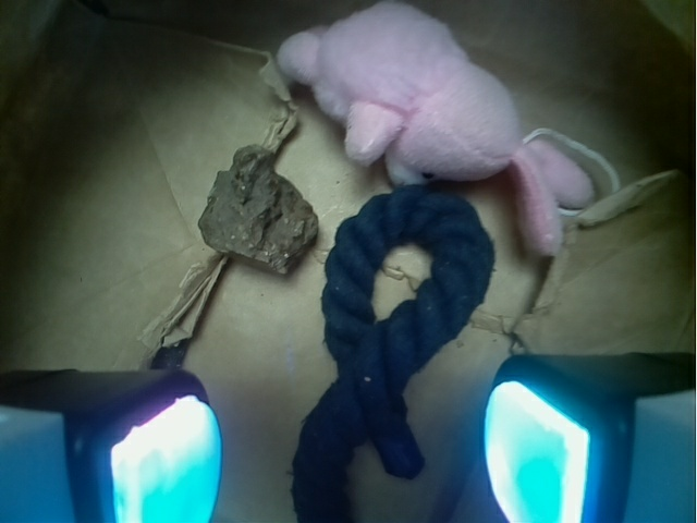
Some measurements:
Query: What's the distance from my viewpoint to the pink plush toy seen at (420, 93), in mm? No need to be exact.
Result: Roughly 91 millimeters.
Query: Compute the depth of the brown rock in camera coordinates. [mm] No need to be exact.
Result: Roughly 97 millimeters.
